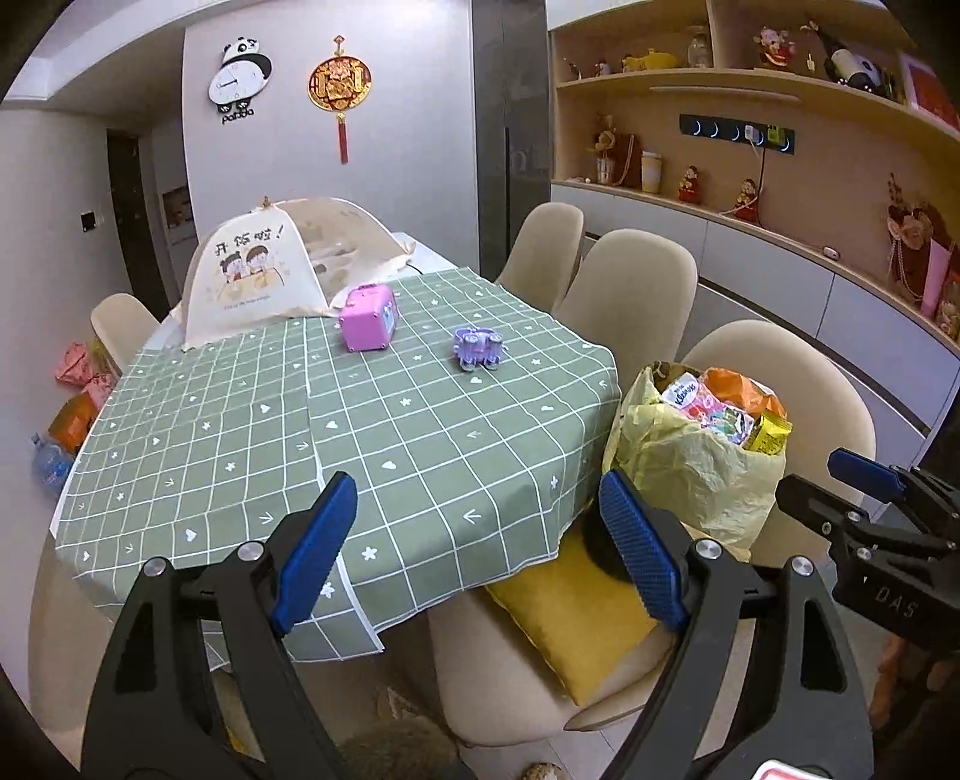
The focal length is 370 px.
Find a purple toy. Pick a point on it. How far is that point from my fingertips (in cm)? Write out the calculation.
Where the fingertips would meet: at (475, 479), depth ~ 13.1 cm
Purple toy: at (474, 345), depth ~ 50.1 cm
Ahead = object depth - fingertip depth = 50.1 - 13.1 = 37.0 cm
Right of the fingertips ~ -0.2 cm
Down from the fingertips ~ -8.7 cm
Distance = sqrt(ahead**2 + right**2 + down**2) = sqrt(37.0**2 + (-0.2)**2 + (-8.7)**2) = 38.0 cm
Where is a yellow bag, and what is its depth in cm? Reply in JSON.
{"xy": [718, 488], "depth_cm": 28.7}
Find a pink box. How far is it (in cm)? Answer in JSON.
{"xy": [368, 318], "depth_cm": 53.3}
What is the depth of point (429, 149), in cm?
192.7
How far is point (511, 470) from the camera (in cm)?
36.4
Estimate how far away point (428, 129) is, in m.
1.851
